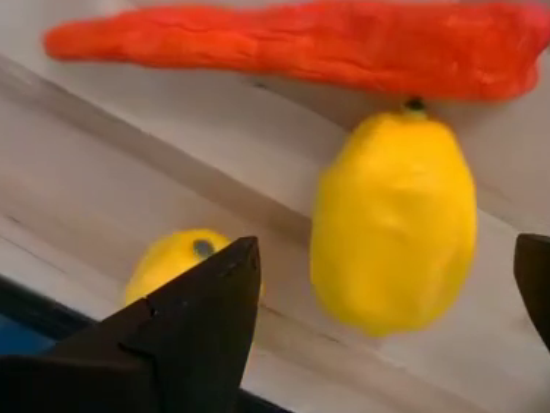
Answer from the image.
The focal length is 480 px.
Input: Trimming one side off the image so that the lemon @ 391,220 is cut out, which side goes, the right or left?
Output: right
Input: If this photo were printed on thin paper and viewed through the back against a light, would the red chili @ 306,47 appear to the right or left of the lemon @ 391,220?
Output: right
